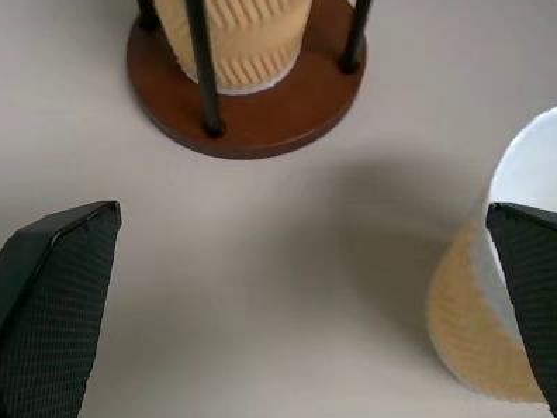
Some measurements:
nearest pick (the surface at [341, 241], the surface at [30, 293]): surface at [30, 293]
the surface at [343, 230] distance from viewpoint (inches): 8.5
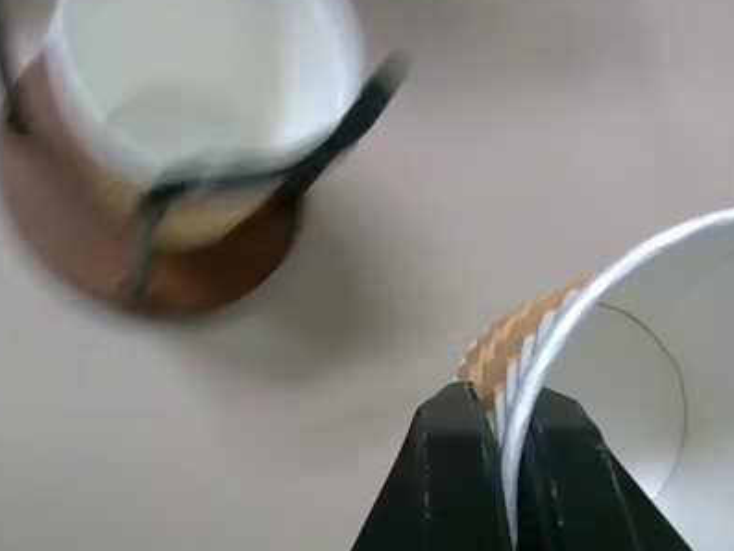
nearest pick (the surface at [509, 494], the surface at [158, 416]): surface at [509, 494]
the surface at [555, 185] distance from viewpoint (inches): 13.2
